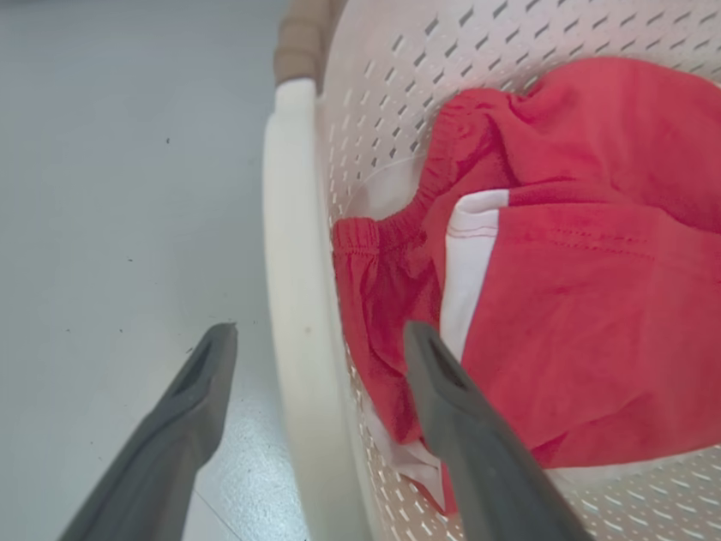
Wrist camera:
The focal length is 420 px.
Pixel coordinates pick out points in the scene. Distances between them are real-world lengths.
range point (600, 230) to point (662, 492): 135 millimeters.
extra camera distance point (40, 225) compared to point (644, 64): 51 millimeters.
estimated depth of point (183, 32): 251 millimeters.
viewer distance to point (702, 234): 149 millimeters.
